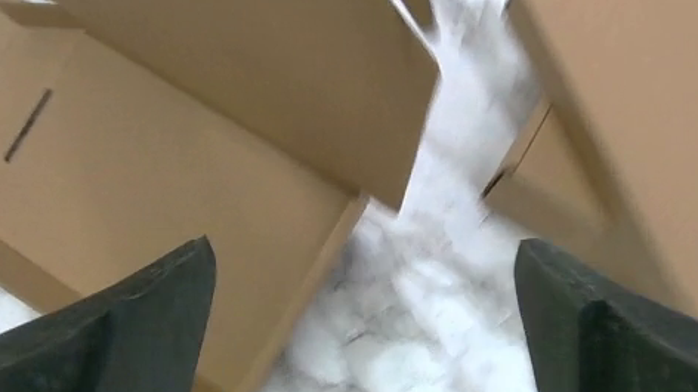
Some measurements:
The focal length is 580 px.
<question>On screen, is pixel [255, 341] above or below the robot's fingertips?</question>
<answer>below</answer>
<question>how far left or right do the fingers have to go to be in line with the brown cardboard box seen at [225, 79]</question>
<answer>left by 2.7 inches</answer>
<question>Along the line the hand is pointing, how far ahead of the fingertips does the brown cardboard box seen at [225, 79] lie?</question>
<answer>5.1 inches</answer>
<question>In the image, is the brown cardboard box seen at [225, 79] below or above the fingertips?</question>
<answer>above</answer>
